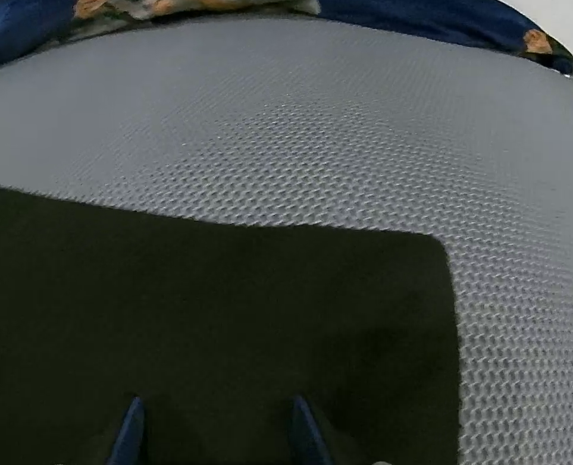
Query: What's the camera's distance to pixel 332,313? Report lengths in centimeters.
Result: 13.9 cm
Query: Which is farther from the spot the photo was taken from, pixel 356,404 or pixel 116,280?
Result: pixel 116,280
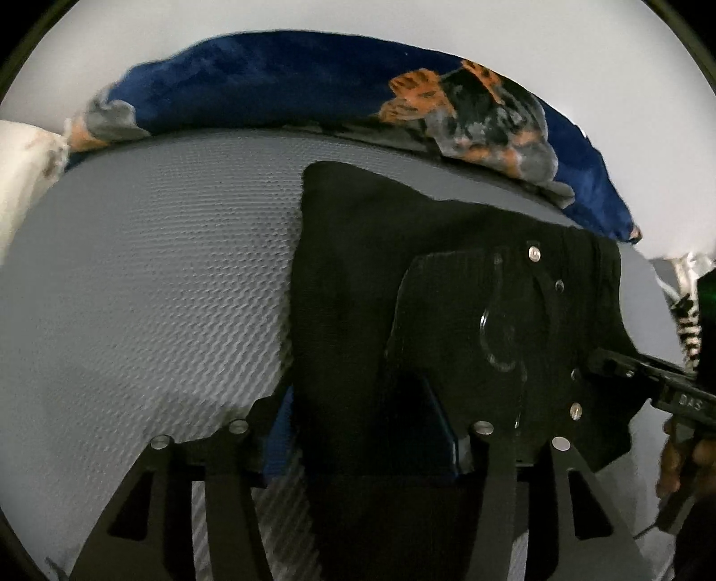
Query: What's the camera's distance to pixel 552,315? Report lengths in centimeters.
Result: 14.5 cm
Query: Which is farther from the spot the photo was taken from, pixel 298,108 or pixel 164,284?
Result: pixel 298,108
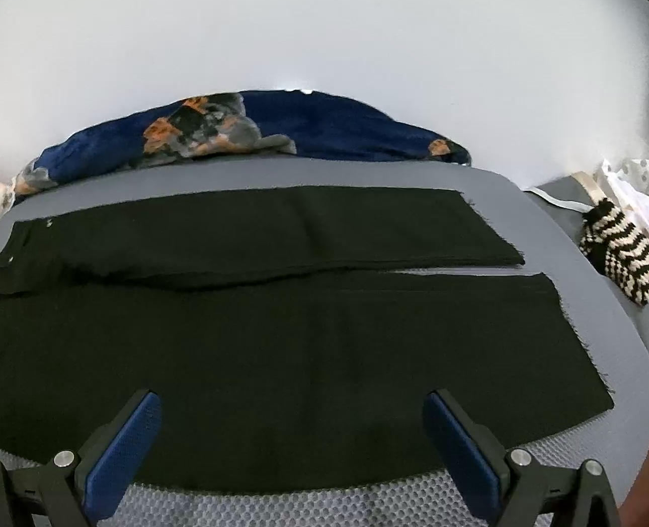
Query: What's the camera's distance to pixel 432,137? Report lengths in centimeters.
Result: 57.3 cm
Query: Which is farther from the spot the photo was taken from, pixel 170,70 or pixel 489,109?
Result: pixel 489,109
